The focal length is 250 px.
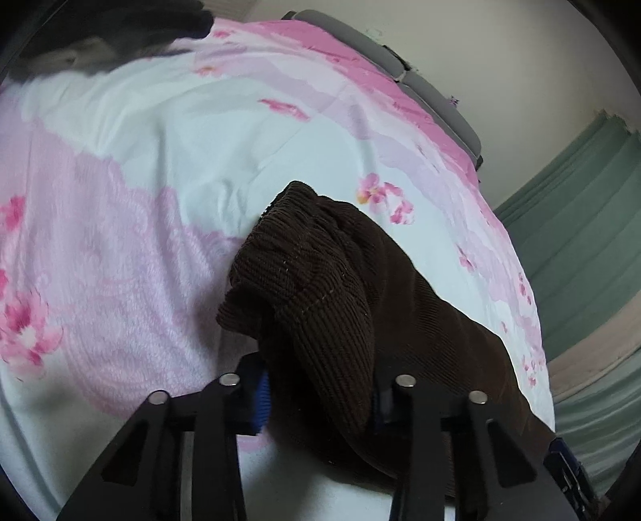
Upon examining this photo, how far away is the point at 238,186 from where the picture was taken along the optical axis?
0.160m

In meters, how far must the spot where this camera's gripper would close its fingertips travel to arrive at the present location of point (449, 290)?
0.198

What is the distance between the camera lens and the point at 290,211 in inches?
4.40

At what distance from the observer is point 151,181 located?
0.411 feet

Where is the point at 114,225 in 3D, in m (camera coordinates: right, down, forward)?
(-0.116, -0.027, 0.103)

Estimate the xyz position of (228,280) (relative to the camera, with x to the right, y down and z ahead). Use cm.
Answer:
(-5.0, 0.5, 13.2)

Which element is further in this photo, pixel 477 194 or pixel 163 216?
pixel 477 194

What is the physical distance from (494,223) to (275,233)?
1.049 meters

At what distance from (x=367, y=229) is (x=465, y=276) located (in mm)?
238

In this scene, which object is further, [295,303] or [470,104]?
[470,104]

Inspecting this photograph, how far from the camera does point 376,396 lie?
0.076 meters

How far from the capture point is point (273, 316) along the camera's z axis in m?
0.091

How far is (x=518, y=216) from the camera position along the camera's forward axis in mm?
1598

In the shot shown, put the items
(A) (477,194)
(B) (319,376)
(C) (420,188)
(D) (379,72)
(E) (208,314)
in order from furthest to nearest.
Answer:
(D) (379,72)
(A) (477,194)
(C) (420,188)
(E) (208,314)
(B) (319,376)

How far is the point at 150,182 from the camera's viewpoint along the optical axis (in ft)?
0.408

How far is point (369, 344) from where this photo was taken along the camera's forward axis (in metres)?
0.088

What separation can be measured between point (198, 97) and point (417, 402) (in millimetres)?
298

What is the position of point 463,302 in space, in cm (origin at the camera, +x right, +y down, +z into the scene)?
(17.9, 3.7, 26.2)

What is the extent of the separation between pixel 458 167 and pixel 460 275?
3.230 feet

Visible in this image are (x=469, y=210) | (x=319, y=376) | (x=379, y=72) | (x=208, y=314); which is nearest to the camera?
(x=319, y=376)

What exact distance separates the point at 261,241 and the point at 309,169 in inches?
5.38

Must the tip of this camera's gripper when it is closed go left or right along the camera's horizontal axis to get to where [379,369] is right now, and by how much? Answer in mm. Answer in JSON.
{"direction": "right", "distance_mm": 24}

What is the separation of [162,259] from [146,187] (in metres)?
0.054

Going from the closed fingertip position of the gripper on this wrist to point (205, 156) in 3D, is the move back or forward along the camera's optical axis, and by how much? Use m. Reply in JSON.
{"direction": "forward", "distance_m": 0.023}

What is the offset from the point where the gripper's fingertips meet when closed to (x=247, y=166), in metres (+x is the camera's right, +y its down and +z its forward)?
(-0.053, -0.115, 0.040)

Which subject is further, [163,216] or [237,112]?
[237,112]

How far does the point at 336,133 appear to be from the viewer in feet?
0.923
